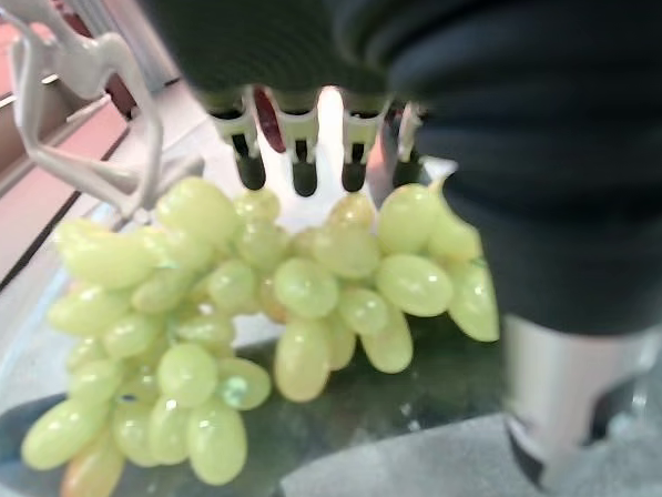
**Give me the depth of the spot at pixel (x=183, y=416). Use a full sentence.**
From the viewpoint of this photo, the spot at pixel (x=183, y=416) is 11.9 centimeters away.

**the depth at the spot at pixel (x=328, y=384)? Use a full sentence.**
The distance between the camera and the spot at pixel (x=328, y=384) comes out to 14.5 centimeters.

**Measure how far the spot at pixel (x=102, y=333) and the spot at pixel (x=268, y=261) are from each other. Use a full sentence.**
The real-world distance between the spot at pixel (x=102, y=333) and the spot at pixel (x=268, y=261) is approximately 6.8 centimeters.

